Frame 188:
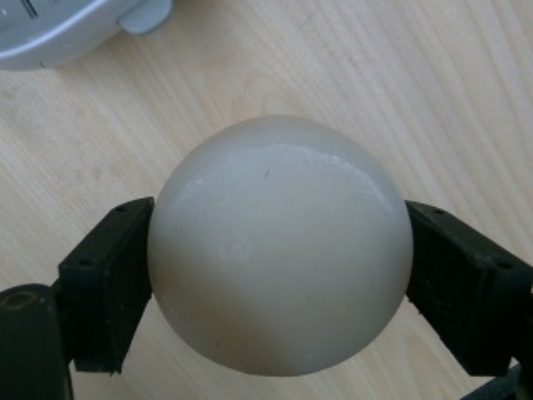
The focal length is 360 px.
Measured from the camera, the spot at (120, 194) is 6.9in away.
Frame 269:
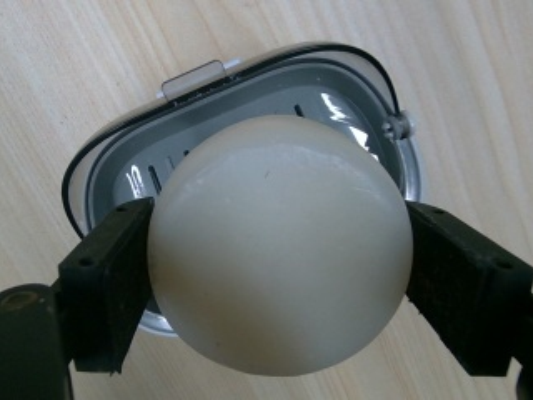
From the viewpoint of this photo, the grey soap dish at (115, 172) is 5.7in away.
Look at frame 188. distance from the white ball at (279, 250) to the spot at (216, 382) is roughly 6.3in
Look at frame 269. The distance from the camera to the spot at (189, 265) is 3.2in.
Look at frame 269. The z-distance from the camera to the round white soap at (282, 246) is 3.1in.
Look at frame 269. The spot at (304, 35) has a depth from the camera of 6.6in.
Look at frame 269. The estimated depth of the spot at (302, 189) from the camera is 3.0in.
